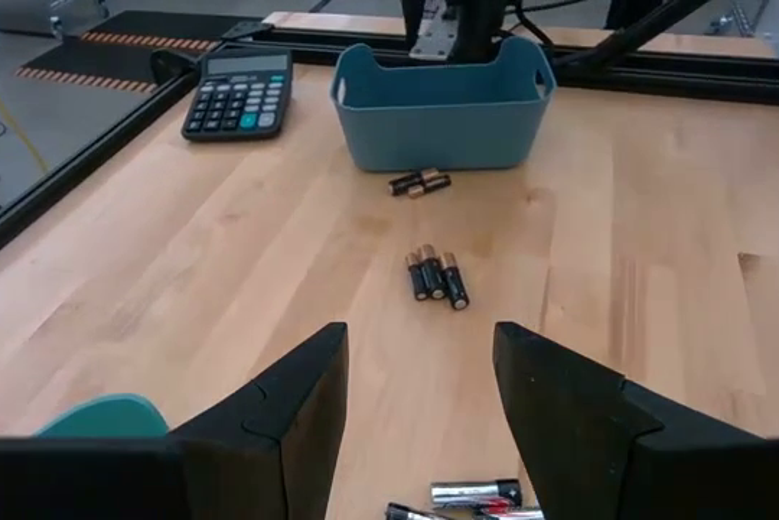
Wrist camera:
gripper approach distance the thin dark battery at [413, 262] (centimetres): 26.5
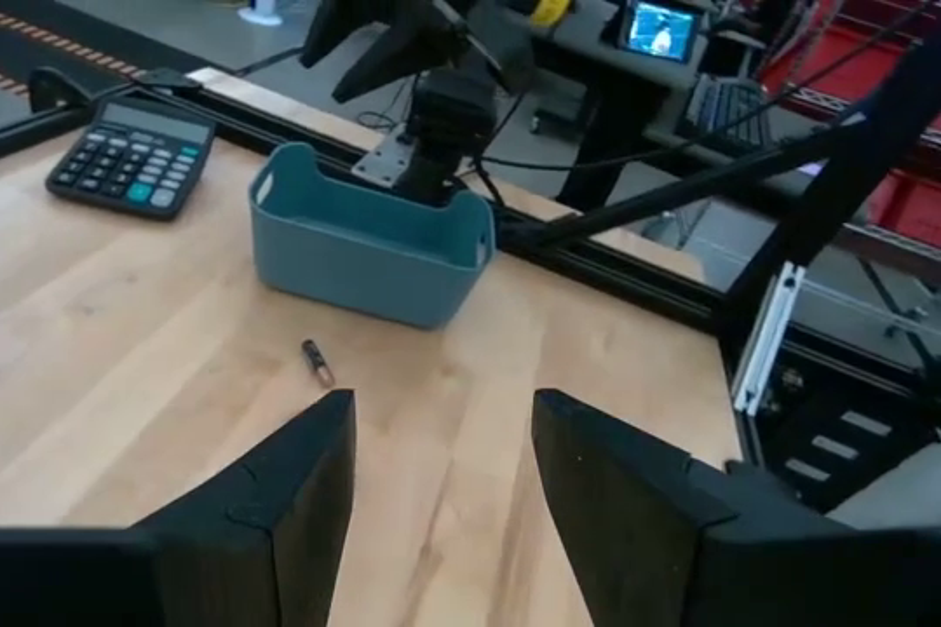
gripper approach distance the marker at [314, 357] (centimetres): 29.7
